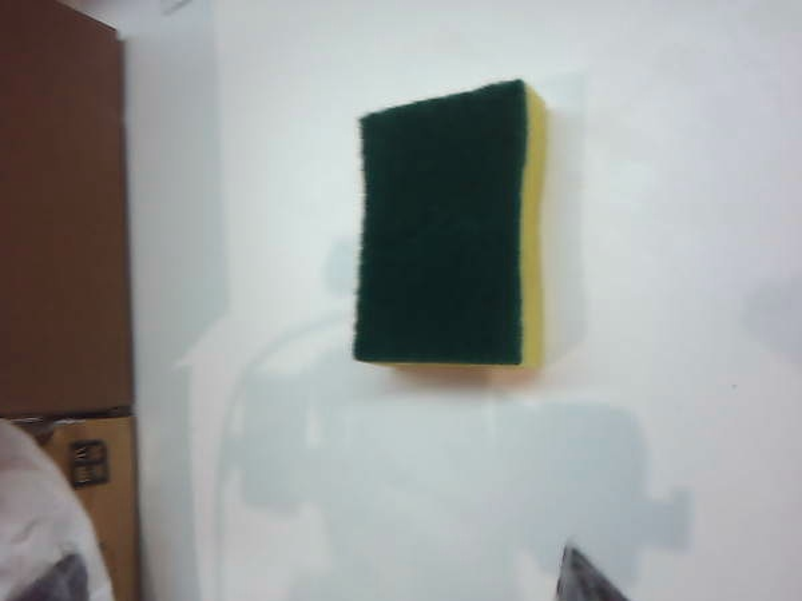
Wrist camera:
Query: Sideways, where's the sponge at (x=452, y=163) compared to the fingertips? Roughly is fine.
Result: right 3 centimetres
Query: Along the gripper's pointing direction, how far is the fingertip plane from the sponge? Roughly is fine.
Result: 17 centimetres
